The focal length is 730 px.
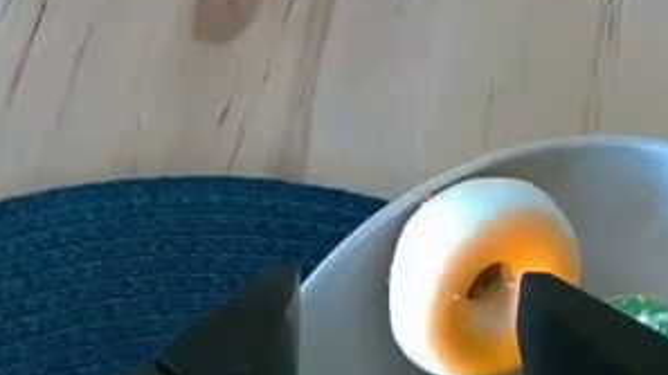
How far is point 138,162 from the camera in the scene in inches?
7.99

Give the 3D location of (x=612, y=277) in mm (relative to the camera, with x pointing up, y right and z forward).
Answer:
(-25, 76, 197)

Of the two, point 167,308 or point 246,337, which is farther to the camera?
point 167,308

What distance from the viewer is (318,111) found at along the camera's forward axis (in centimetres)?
21.3

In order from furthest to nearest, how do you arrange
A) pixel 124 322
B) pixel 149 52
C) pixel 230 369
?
1. pixel 149 52
2. pixel 124 322
3. pixel 230 369

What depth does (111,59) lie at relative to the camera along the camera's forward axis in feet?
0.687

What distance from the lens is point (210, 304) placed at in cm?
19.5

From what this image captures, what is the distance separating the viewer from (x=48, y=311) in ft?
0.621

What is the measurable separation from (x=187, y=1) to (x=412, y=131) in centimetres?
7.7

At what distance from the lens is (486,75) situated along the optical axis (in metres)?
0.223

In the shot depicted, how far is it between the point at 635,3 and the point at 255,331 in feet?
0.668

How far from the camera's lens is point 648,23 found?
0.236 meters

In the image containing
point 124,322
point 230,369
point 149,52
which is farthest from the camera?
point 149,52

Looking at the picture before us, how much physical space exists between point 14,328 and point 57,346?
0.038ft

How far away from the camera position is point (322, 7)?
0.222 meters

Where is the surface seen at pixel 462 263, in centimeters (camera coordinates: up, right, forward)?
(-1.8, 3.0, 16.8)

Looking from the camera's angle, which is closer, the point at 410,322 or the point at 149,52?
the point at 410,322

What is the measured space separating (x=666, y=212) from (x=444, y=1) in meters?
0.092

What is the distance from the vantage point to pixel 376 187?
21.0cm

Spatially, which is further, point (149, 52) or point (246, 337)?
point (149, 52)

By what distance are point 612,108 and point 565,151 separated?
0.178 ft

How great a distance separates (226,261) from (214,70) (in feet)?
0.184

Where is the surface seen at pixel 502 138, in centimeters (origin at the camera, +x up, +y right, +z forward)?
(1.5, 5.1, 21.9)
